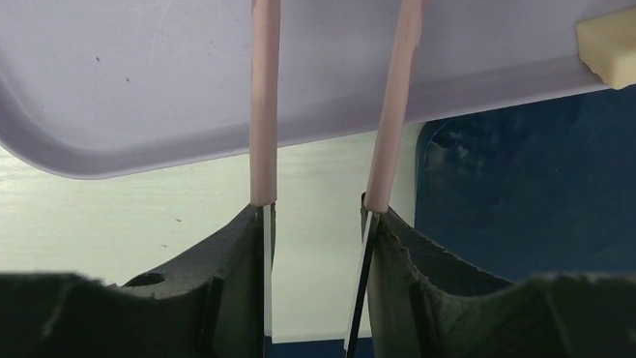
If this photo were printed mirror-reversed across a two-page spread, which page would the lilac tray located at (83, 14) be on, right or left?
[A] right
[B] left
A
Which half of the photo should I crop off to keep the part of the lilac tray located at (83, 14), right or left?
[A] right
[B] left
A
